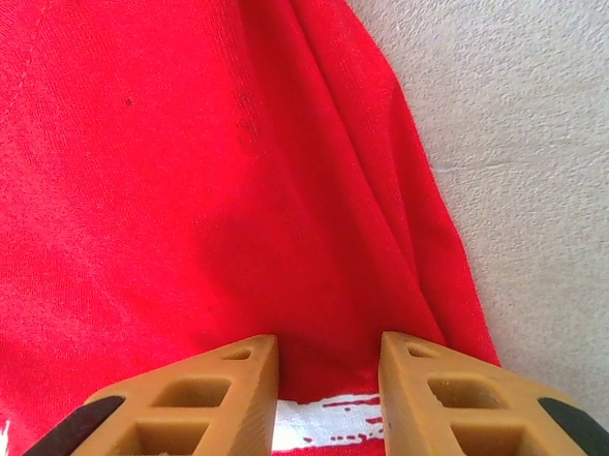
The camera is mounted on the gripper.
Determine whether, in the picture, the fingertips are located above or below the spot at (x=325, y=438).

Above.

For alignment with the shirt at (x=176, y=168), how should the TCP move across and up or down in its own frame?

Left by 0.033 meters and up by 0.041 meters.

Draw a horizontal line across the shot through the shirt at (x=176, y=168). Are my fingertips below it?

Yep.

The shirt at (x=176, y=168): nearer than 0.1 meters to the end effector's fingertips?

Yep.

